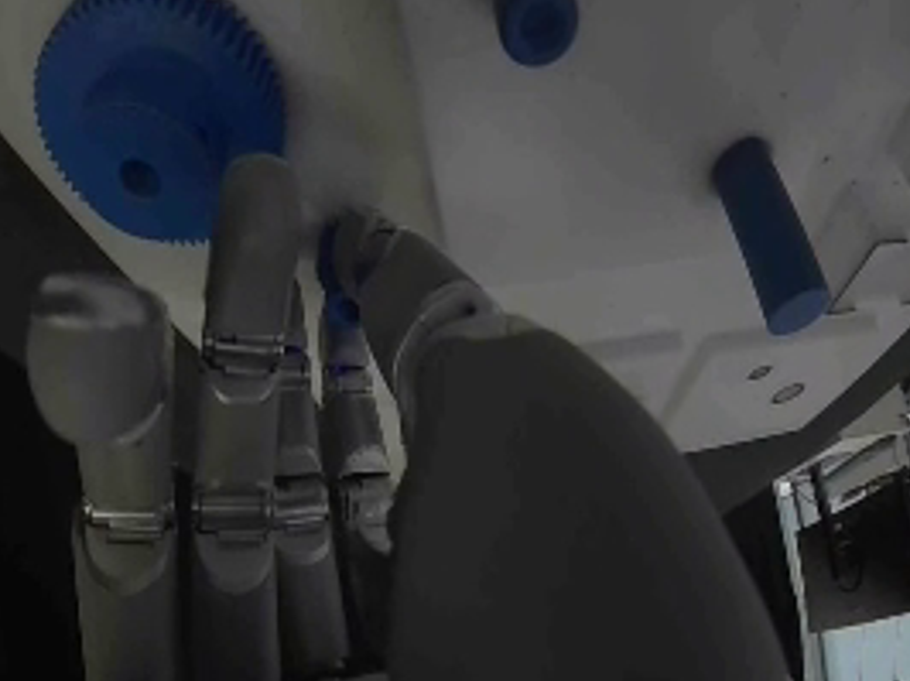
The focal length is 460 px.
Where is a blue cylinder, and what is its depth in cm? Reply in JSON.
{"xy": [781, 265], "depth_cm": 8.1}
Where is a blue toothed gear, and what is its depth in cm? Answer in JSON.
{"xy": [148, 83], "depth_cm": 7.3}
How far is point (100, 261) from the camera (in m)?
0.133
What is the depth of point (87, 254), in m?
0.131
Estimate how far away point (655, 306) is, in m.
0.172
